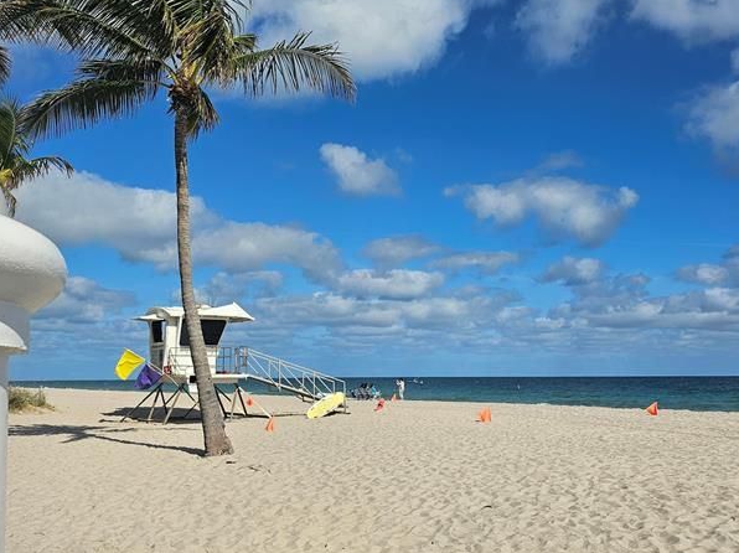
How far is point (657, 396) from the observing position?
62.3 m

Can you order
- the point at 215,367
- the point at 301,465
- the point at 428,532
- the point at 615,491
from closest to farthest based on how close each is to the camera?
1. the point at 428,532
2. the point at 615,491
3. the point at 301,465
4. the point at 215,367

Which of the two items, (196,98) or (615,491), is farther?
(196,98)

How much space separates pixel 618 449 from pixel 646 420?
997cm

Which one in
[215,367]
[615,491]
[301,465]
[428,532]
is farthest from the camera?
[215,367]

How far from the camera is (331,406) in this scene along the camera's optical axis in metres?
24.1

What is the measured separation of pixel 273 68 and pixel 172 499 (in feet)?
26.5

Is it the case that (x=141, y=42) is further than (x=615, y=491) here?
Yes

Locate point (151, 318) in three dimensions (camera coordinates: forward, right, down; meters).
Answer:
(21.34, -6.64, 1.28)

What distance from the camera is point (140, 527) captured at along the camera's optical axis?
7.46m

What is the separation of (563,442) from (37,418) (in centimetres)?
1565

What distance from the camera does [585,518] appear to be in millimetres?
7470

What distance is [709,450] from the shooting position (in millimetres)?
13160

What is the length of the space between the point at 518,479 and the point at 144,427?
39.3 ft

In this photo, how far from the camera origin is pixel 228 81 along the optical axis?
40.5 feet

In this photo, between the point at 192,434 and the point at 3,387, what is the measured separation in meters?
15.9

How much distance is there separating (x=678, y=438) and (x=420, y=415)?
10559 mm

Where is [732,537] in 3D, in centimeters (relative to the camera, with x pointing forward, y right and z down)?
(665, 350, 252)

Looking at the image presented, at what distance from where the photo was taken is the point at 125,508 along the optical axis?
27.3ft

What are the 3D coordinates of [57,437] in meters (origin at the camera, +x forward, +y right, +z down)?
(15.43, -6.93, 3.57)

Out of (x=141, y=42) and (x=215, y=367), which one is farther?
(x=215, y=367)

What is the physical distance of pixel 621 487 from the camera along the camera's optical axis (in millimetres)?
9110

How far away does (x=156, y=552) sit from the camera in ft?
21.7
